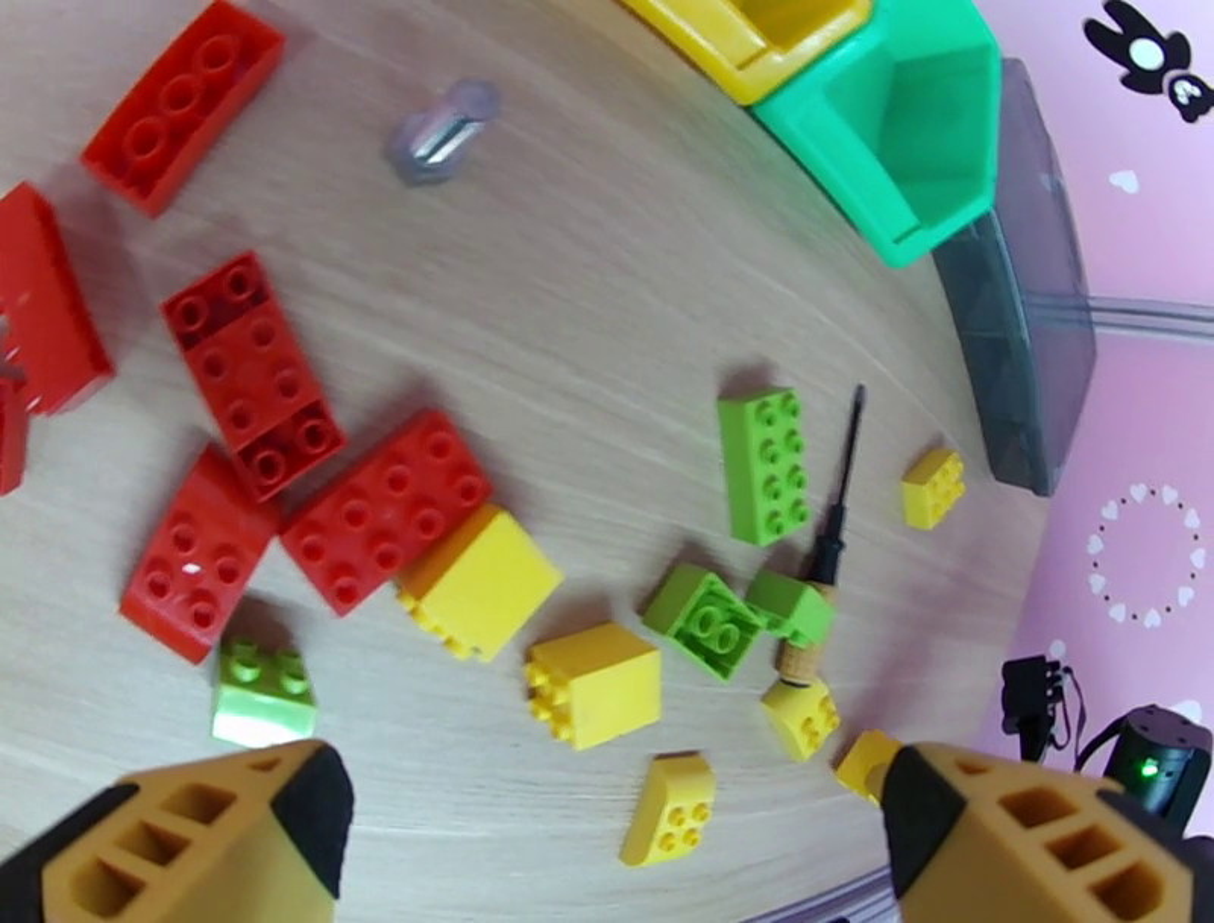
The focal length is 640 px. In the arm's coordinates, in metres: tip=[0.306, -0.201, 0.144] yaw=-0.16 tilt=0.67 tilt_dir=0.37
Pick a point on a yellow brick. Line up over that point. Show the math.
Yellow brick: at (597, 677)
Going straight down, the gripper lands at: (403, 587)
Gap right in the picture ≈ 0.064 m
Gap up in the picture ≈ -0.042 m
Picture right, in the arm's axes = (cos(yaw), sin(yaw)) = (cos(-0.16), sin(-0.16)) = (0.987, -0.159)
Picture up, in the arm's axes = (-sin(yaw), cos(yaw)) = (0.159, 0.987)
Move = gap right * picture right + gap up * picture up = 0.064 * (0.987, -0.159) + (-0.042) * (0.159, 0.987) = (0.056, -0.052) m
New position = tip + move = (0.306, -0.201) + (0.056, -0.052) = (0.362, -0.253) m
Length of the move = sqrt(0.056^2 + (-0.052)^2) = 0.076 m
Lined up before moving (within 0.02 m)? 0.076 >= 0.02, so no
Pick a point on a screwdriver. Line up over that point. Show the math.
Screwdriver: at (798, 661)
Going straight down, the gripper lands at: (403, 587)
Gap right in the picture ≈ 0.193 m
Gap up in the picture ≈ -0.078 m
Picture right, in the arm's axes = (cos(yaw), sin(yaw)) = (cos(-0.16), sin(-0.16)) = (0.987, -0.159)
Picture up, in the arm's axes = (-sin(yaw), cos(yaw)) = (0.159, 0.987)
Move = gap right * picture right + gap up * picture up = 0.193 * (0.987, -0.159) + (-0.078) * (0.159, 0.987) = (0.178, -0.108) m
New position = tip + move = (0.306, -0.201) + (0.178, -0.108) = (0.484, -0.309) m
Length of the move = sqrt(0.178^2 + (-0.108)^2) = 0.208 m
Lined up before moving (within 0.02 m)? 0.208 >= 0.02, so no
